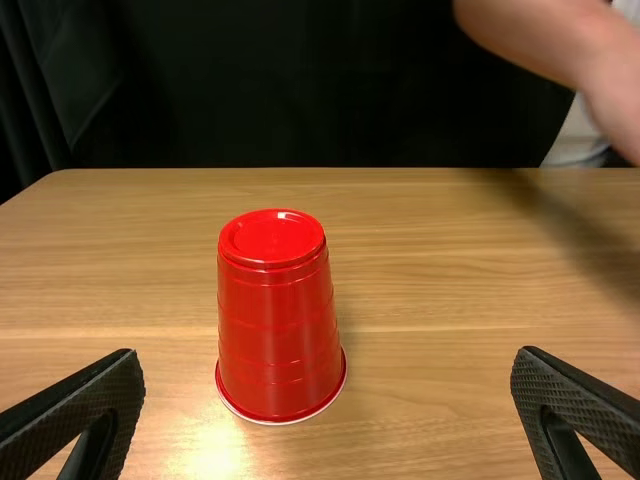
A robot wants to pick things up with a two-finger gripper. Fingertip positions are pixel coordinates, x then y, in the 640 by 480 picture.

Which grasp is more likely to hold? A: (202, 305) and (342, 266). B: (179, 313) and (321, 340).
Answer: A

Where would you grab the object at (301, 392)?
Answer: [[199, 290], [347, 278]]

